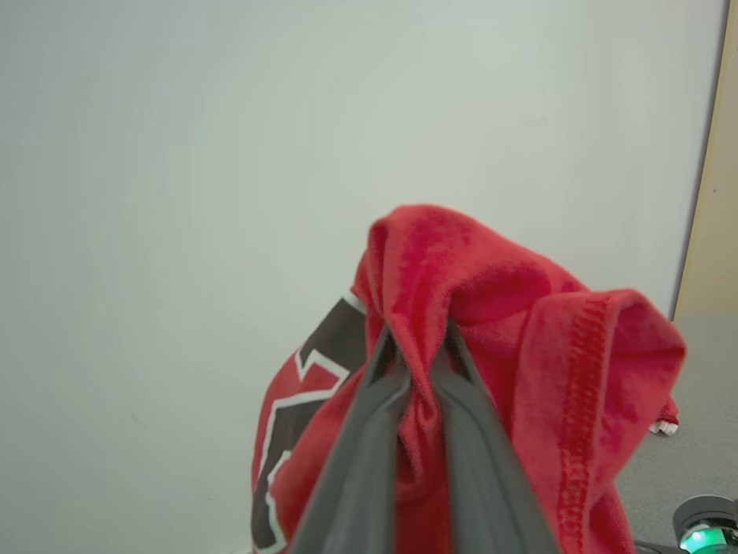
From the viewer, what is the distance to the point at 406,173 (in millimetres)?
717

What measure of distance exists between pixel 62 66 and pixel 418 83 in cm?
50.1

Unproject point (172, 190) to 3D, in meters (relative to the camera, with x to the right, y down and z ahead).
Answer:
(-0.255, -0.113, 0.535)

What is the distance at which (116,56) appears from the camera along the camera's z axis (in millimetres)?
482

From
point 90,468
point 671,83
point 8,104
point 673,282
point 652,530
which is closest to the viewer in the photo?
point 652,530

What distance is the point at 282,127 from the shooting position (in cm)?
59.3

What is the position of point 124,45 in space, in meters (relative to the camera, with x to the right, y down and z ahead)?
(-0.287, -0.273, 0.484)

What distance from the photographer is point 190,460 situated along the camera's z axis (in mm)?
601

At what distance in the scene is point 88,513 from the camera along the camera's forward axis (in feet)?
1.774

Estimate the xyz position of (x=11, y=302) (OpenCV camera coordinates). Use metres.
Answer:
(-0.410, 0.030, 0.469)

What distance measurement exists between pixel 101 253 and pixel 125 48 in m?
0.246

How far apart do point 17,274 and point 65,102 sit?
20.3 cm

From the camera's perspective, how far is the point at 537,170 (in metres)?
0.897

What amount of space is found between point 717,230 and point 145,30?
1.666 meters

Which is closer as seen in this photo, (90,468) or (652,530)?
(652,530)

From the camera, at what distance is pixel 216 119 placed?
0.547 m

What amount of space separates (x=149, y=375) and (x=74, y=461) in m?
0.141

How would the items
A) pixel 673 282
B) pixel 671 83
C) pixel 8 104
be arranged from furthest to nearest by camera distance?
pixel 673 282 → pixel 671 83 → pixel 8 104

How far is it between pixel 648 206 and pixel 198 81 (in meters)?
1.358

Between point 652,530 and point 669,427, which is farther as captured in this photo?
point 669,427

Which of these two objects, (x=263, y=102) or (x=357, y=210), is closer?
(x=263, y=102)

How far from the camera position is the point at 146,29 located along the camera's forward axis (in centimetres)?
49.1

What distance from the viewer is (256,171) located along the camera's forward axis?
1.920 feet
